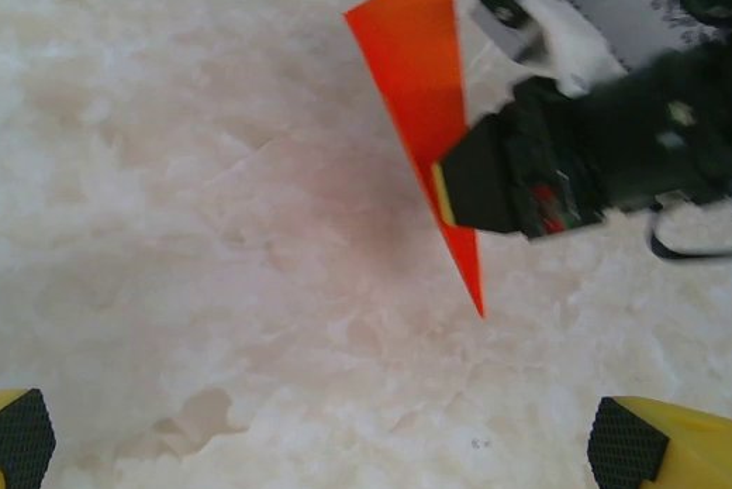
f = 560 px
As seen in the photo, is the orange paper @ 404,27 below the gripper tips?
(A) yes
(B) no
(B)
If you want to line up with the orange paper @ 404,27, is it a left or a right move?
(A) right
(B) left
(A)
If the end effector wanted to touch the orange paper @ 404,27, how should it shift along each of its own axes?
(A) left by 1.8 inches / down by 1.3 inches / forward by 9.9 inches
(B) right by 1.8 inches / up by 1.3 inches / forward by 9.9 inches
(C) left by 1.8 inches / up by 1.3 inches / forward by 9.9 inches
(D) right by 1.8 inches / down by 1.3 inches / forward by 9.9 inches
(B)
